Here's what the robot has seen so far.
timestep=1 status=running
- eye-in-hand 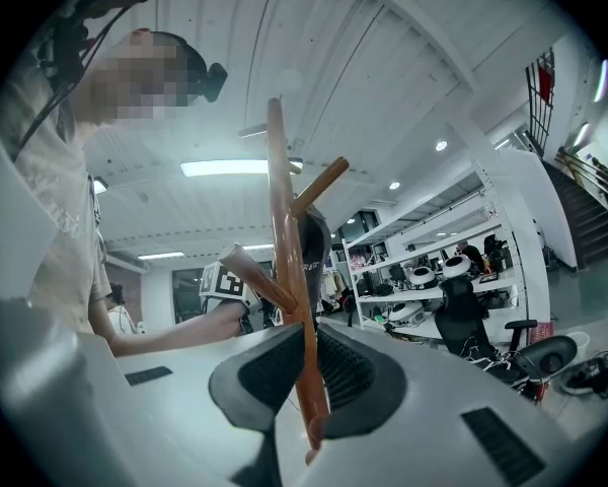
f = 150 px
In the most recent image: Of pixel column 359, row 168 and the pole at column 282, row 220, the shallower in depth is the pole at column 282, row 220.
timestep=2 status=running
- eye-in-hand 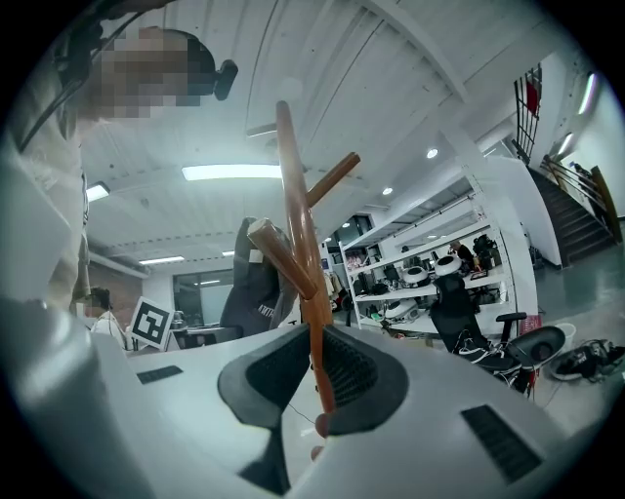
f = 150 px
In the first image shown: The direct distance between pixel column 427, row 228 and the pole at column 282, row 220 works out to 8.09 m.
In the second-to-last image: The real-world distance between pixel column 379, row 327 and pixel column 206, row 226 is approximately 3.62 m.
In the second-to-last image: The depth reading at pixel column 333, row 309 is 5.12 m.
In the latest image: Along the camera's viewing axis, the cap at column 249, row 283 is 0.29 m out.
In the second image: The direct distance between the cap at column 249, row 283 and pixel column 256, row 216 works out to 2.80 m.
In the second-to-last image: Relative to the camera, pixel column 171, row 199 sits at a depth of 1.92 m.
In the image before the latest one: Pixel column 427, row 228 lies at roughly 5.87 m from the camera.
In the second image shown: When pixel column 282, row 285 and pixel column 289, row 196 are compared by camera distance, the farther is pixel column 282, row 285.
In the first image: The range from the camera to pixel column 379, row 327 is 1.72 m.
